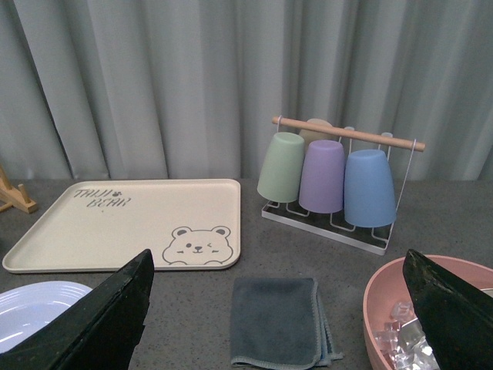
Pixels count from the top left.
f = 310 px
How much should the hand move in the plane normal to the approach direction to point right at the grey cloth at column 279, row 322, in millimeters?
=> right: 32, then down: 270
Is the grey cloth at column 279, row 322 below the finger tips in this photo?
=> yes
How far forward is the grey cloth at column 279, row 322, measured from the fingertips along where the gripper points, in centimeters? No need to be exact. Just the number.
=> 17
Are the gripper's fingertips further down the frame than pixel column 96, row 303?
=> no
